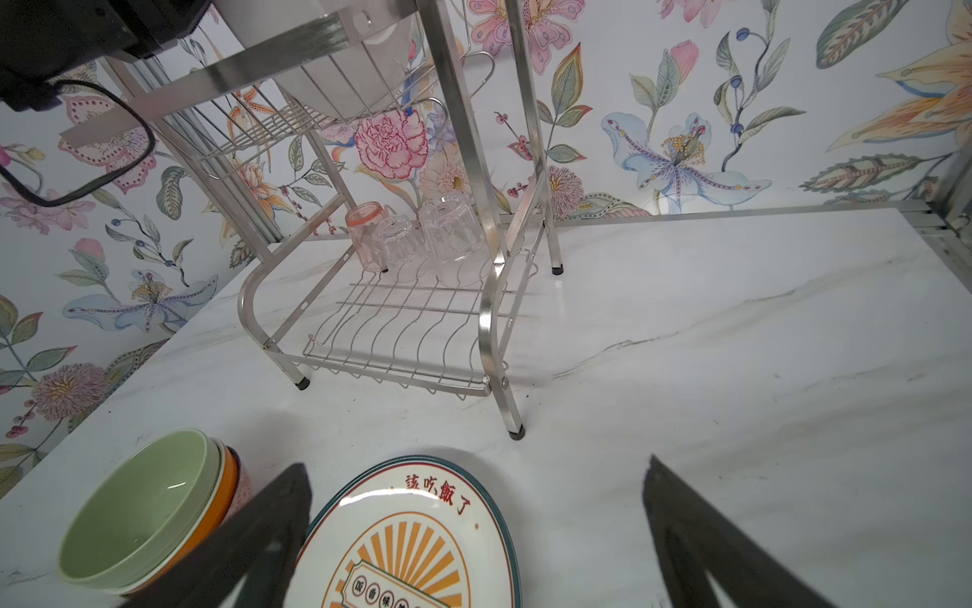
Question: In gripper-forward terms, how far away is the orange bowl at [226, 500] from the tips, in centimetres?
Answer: 13.5 cm

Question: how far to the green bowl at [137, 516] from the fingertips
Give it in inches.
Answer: 16.4 in

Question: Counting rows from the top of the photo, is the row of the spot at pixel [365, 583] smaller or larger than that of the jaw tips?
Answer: larger

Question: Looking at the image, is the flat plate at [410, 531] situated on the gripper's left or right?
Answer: left

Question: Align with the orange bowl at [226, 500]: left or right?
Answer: left

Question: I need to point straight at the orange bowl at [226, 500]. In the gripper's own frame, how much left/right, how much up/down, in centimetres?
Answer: 22.1 cm left, 21.3 cm down

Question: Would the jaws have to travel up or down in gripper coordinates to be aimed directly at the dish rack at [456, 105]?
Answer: up

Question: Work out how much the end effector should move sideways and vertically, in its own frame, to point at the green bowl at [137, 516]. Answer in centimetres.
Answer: 31.4 cm left, 23.7 cm down

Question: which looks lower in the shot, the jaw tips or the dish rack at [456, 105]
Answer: the jaw tips

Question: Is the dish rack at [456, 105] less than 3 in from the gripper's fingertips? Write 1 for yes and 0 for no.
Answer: 0

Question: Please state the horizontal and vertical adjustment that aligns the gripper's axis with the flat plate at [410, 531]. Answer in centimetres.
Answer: 5.1 cm left, 21.8 cm down

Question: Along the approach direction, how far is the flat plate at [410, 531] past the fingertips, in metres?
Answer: 0.112 m

